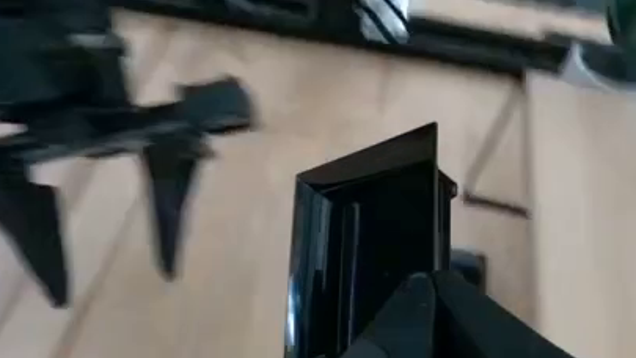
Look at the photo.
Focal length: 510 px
Need depth of the spot at column 407, row 84 from the camera. -> 0.581m
Can you tell how far the spot at column 434, row 299 is from the camera? -> 0.087m
In this picture, how far from the camera is the spot at column 500, row 220? -> 0.455m
Checking: how far is the spot at column 511, row 123 from my camera right now? -> 0.550m
How much depth separates the spot at column 448, row 321 from the spot at column 65, row 60? -> 0.147m
what is distance between the spot at column 407, row 84 and the spot at column 434, row 299 -> 0.518m
how far away is the spot at column 511, row 123 from the spot at column 597, row 149 -> 0.249m
So how far away from us is the spot at column 597, row 149 in this picture? -> 0.308m
